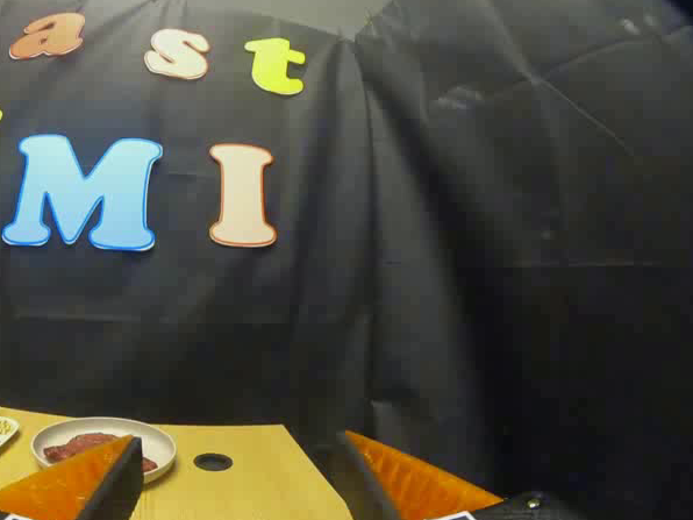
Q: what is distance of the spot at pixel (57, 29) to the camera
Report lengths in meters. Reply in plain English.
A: The distance from the camera to the spot at pixel (57, 29) is 0.666 m.
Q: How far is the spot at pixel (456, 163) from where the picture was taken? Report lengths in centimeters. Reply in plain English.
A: The spot at pixel (456, 163) sits 84.5 cm from the camera.
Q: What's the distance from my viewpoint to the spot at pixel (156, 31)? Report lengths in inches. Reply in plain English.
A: From the lens, the spot at pixel (156, 31) is about 33.0 in away.
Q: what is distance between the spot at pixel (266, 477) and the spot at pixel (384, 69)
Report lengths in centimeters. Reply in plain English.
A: The distance separating the spot at pixel (266, 477) and the spot at pixel (384, 69) is roughly 120.7 cm.
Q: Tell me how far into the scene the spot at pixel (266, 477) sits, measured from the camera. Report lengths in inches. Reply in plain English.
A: Relative to the camera, the spot at pixel (266, 477) sits at a depth of 16.7 in.
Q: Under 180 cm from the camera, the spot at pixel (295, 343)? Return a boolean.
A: True
